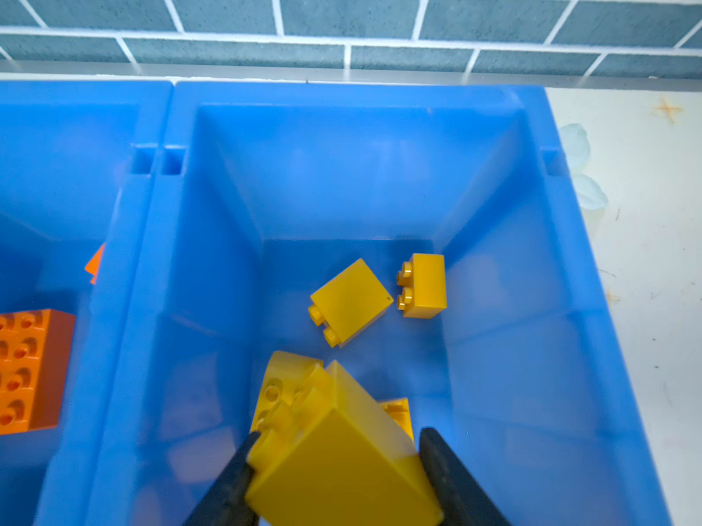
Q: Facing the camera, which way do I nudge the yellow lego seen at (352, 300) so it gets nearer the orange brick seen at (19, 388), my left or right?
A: Right.
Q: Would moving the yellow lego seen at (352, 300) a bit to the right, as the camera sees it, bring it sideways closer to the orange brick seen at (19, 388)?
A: No.
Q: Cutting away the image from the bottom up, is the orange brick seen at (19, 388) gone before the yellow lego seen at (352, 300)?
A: Yes.
